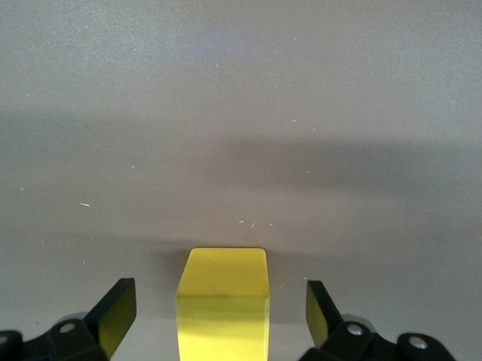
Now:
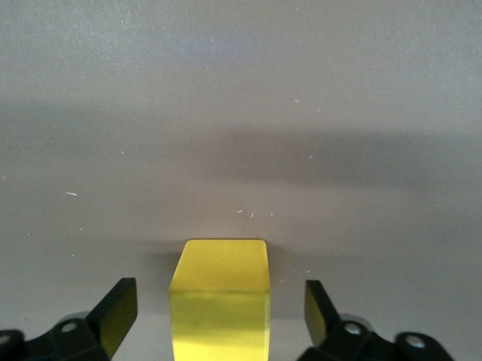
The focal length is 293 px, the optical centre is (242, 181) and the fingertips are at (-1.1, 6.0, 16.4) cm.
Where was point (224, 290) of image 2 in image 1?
[226, 295]
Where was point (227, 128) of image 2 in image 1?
[231, 140]
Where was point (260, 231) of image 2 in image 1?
[260, 239]
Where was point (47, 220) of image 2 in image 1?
[60, 229]
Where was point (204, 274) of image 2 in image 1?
[208, 281]
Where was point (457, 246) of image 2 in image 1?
[449, 251]
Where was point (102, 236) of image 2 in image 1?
[112, 244]
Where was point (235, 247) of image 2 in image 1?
[236, 255]
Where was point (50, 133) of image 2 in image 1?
[65, 148]
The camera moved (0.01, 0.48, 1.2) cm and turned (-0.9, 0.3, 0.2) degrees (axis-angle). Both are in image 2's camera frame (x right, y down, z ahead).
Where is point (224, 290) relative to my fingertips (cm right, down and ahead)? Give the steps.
Same point in image 1: (226, 295)
Lens distortion: small
Corrected for the turn = (226, 295) rotated by (0.9, -0.3, -0.2) degrees = (225, 290)
Shift in x = 225 - 224 = 1 px, too small to triangulate
Depth ≈ 13.6 cm
Right of the camera = (x - centre x) × depth / focal length = (224 - 242) × 13.6 / 293 = -0.8 cm
Down from the camera = (y - centre y) × depth / focal length = (290 - 181) × 13.6 / 293 = 5.1 cm
From the fingertips = (right, down, depth) - fingertips = (-0.8, 5.1, 13.6) - (-1.1, 6.0, 16.4) = (0.3, -0.9, -2.8) cm
Between the fingers? maybe
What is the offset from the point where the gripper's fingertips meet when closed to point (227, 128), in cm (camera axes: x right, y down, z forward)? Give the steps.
Same point in image 1: (231, 140)
Lens distortion: small, but the parallax is too slight for a reliable depth
Depth ≈ 16.1 cm
Right of the camera = (x - centre x) × depth / focal length = (227 - 242) × 16.1 / 293 = -0.8 cm
Down from the camera = (y - centre y) × depth / focal length = (128 - 181) × 16.1 / 293 = -2.9 cm
From the fingertips = (right, down, depth) - fingertips = (-0.8, -2.9, 16.1) - (-1.1, 6.0, 16.4) = (0.3, -8.9, -0.3) cm
Between the fingers? no
